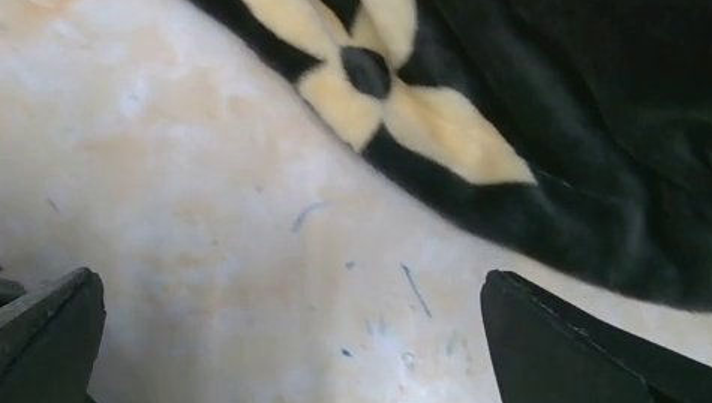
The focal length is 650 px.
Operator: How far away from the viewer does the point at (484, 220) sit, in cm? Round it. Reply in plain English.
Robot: The camera sees the point at (484, 220) at a depth of 27 cm.
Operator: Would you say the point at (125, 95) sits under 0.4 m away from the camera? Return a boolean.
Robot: True
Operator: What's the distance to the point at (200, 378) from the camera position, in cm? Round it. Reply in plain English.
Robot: The point at (200, 378) has a depth from the camera of 25 cm.
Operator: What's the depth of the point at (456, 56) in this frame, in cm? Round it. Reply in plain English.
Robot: From the lens, the point at (456, 56) is about 27 cm away.
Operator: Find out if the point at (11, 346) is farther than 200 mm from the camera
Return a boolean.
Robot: False
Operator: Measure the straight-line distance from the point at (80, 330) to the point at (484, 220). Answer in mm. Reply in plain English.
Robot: The 3D distance between the point at (80, 330) and the point at (484, 220) comes to 179 mm.
